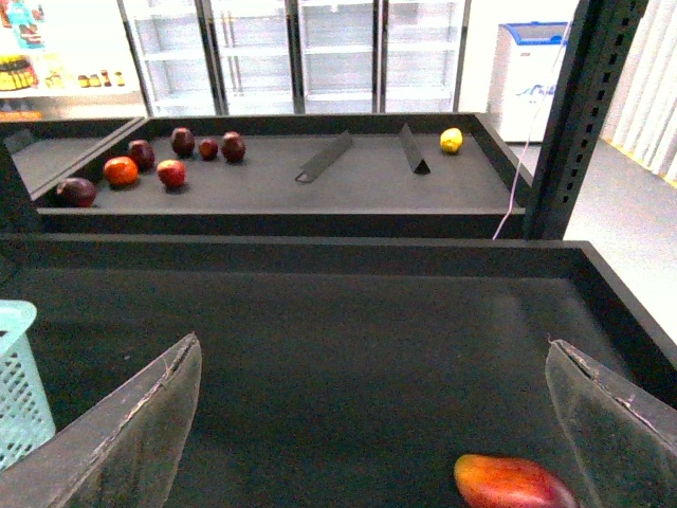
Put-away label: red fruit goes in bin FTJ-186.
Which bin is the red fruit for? The red fruit goes in bin FTJ-186.
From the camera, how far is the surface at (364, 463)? 19 inches
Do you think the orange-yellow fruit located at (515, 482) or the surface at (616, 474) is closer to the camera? the surface at (616, 474)
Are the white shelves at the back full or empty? They look empty.
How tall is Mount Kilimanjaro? About 5,895 metres
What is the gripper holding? The gripper isn't holding anything.
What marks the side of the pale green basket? Rows of small holes
